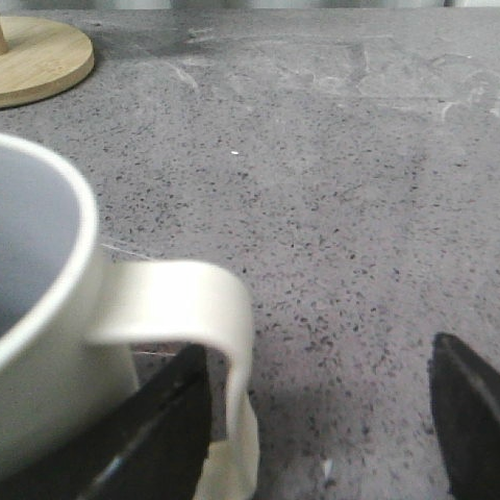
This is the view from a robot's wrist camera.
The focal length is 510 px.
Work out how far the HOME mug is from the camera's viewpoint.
7.8 centimetres
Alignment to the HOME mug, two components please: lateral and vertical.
4.0 centimetres left, 3.4 centimetres up
